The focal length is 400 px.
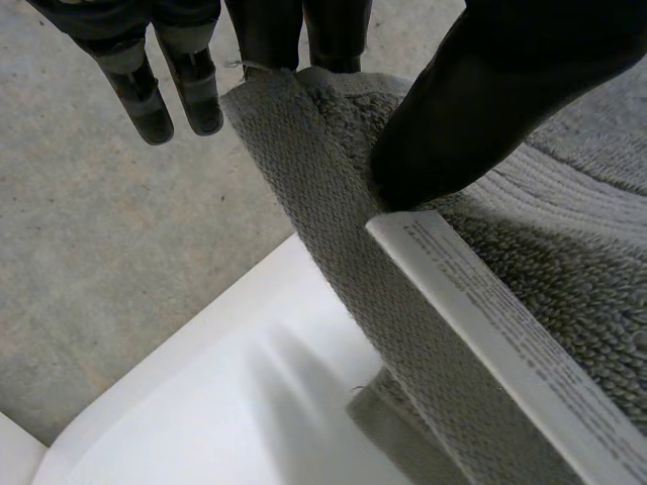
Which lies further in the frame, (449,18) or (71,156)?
(449,18)

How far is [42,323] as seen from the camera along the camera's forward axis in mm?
475

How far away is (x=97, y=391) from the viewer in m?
0.503

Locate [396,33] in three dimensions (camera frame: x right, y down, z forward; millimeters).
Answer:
(112, -328, 610)

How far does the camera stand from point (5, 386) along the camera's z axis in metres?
0.467

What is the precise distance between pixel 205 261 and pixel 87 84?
254 mm

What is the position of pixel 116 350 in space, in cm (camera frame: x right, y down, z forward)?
(-26.7, 13.4, 50.8)

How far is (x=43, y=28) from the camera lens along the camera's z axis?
0.445 m

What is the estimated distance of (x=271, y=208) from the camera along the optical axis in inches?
22.22

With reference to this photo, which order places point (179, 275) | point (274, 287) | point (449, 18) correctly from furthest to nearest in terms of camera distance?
point (449, 18)
point (179, 275)
point (274, 287)

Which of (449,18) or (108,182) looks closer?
(108,182)

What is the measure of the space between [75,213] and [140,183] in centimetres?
8.2

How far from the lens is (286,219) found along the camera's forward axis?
1.885ft

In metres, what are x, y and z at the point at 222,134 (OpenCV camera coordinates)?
(-0.136, -0.148, 0.529)

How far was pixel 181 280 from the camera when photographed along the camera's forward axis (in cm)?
52.9

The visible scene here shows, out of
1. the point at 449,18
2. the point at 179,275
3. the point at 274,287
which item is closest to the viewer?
the point at 274,287

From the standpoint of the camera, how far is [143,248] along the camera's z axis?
1.664 feet

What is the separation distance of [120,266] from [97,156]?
13.8 cm

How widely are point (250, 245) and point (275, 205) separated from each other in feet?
0.218

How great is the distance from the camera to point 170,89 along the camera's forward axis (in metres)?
0.498

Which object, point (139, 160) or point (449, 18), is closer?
point (139, 160)

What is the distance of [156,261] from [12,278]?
157 mm

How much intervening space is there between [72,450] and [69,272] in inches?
7.88
